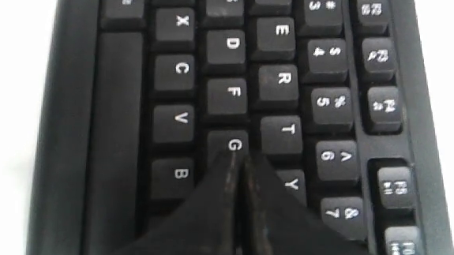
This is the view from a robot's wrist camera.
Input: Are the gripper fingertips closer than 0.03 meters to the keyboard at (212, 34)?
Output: no
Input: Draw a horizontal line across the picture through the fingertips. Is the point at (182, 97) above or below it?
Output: above
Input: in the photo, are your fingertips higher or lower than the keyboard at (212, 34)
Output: lower
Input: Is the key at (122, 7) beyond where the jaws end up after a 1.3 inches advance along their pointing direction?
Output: yes
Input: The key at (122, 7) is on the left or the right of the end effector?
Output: left
